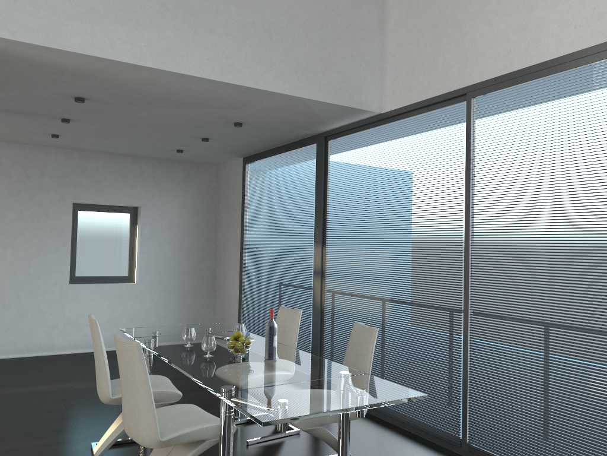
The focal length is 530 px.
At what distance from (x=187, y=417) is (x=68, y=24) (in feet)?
8.48

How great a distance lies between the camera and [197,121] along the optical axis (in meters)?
5.25

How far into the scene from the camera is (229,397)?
8.32ft

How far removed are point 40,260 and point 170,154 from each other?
7.11ft

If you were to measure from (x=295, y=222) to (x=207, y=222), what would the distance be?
2.40 meters

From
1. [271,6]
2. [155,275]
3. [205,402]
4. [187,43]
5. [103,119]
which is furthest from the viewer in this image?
[155,275]

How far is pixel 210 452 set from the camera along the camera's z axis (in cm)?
374

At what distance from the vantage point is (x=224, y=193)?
25.7ft

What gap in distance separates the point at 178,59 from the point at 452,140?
214cm

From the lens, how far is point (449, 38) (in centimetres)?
409

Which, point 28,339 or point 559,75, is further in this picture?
point 28,339

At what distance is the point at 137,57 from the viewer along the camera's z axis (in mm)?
3630

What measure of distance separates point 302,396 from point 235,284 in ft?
16.0

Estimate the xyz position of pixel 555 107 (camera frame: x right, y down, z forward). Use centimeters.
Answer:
(158, -75, 329)

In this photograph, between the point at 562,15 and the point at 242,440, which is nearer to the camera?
the point at 562,15

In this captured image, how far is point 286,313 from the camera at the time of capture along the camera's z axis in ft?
14.5

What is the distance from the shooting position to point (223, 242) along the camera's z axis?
25.6 ft

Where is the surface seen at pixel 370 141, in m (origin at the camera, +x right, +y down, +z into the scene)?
(0.62, -0.81, 4.93)

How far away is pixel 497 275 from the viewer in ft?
11.8

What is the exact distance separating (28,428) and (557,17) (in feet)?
15.8

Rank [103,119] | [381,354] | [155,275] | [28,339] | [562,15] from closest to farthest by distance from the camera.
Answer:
1. [562,15]
2. [381,354]
3. [103,119]
4. [28,339]
5. [155,275]

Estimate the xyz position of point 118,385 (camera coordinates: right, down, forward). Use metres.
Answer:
(-1.31, 1.11, 3.71)

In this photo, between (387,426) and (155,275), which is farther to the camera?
(155,275)
